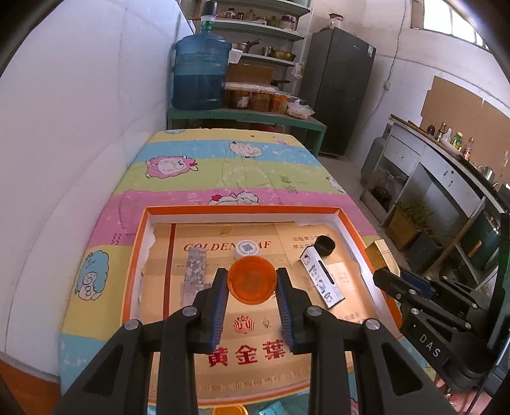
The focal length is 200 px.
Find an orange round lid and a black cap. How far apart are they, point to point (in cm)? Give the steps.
Orange round lid: pixel (252, 280), depth ≈ 11.4 cm
Black cap: pixel (325, 245), depth ≈ 27.0 cm
Gap in the image plane ≈ 10.6 cm
Depth gap = 27.0 − 11.4 = 15.6 cm
Total distance = √(gap in the image plane² + depth gap²) = √(10.6² + 15.6²) = 18.9 cm
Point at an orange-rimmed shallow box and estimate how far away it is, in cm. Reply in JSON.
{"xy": [242, 210], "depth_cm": 27.2}
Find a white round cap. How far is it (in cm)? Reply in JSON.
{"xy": [246, 248], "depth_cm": 23.5}
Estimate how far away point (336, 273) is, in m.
0.24
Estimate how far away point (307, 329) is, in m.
0.07
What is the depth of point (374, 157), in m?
1.38
